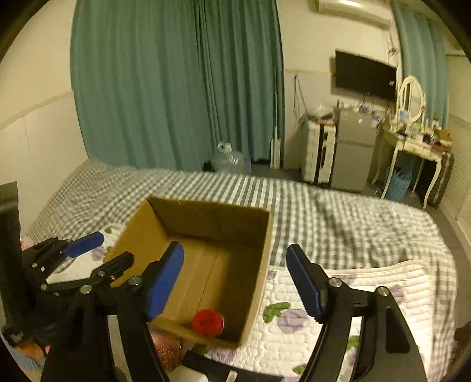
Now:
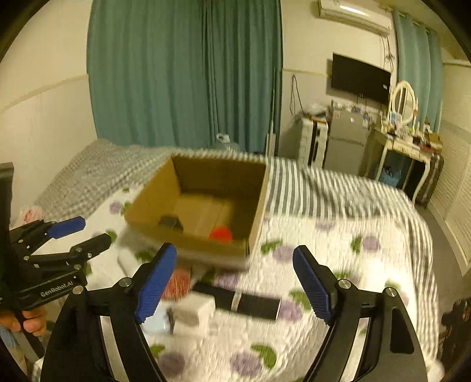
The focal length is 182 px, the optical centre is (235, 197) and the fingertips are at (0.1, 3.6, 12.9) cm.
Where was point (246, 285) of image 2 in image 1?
[243, 360]
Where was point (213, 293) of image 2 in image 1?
[205, 372]
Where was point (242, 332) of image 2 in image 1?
out of view
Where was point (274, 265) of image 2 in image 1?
[278, 336]
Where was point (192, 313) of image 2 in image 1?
out of view
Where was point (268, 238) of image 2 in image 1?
[272, 299]
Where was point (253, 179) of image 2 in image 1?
[253, 226]
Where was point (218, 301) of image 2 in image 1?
[211, 378]
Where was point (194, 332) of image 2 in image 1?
out of view
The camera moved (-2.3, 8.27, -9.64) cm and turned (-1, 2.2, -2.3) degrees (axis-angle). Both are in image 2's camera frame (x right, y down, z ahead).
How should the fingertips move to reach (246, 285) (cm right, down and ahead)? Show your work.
In image 1: (243, 360)
Lens distortion: too large to triangulate
Depth by eye ≈ 28.5 cm
Right of the camera ≈ 1.9 cm
Down from the camera ≈ 15.1 cm
From the fingertips = (right, down, depth) − fingertips = (1.9, 15.1, 28.5) − (0.1, 3.6, 12.9) = (1.8, 11.5, 15.6) cm
Between the fingers? no
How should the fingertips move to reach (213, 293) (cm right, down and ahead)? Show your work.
In image 1: (205, 372)
Lens distortion: too large to triangulate
Depth by eye ≈ 26.6 cm
Right of the camera ≈ -3.6 cm
Down from the camera ≈ 15.8 cm
From the fingertips = (right, down, depth) − fingertips = (-3.6, 15.8, 26.6) − (0.1, 3.6, 12.9) = (-3.7, 12.2, 13.7) cm
Between the fingers? no
